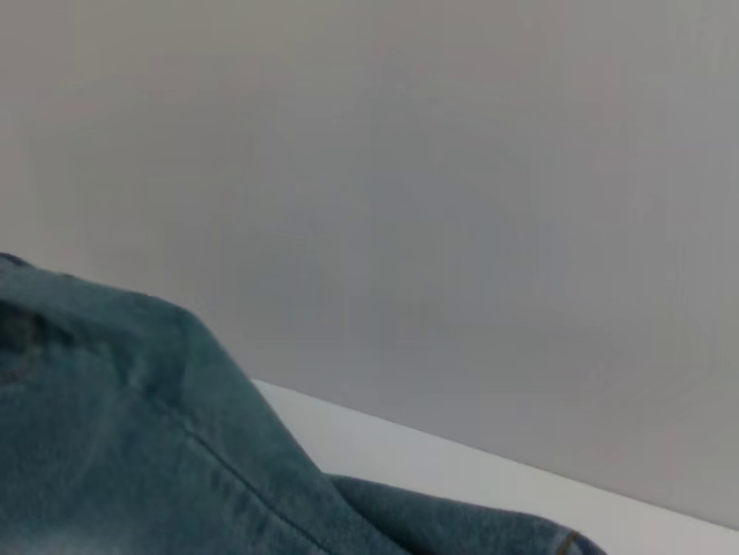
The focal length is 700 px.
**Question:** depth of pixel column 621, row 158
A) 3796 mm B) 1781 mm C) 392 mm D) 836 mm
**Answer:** C

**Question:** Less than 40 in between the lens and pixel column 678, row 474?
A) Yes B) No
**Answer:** A

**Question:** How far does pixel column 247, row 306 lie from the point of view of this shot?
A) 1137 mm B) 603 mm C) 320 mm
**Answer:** B

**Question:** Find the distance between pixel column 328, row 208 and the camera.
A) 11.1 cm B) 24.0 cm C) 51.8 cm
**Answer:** C

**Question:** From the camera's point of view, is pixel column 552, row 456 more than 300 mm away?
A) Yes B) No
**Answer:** A

